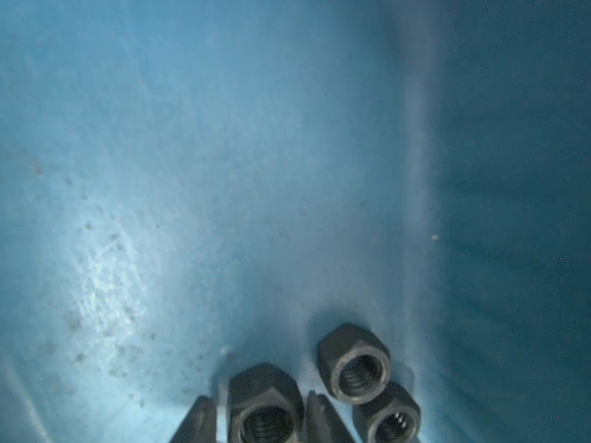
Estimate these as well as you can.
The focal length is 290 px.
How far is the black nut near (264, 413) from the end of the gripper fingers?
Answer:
About 0.6cm straight-line.
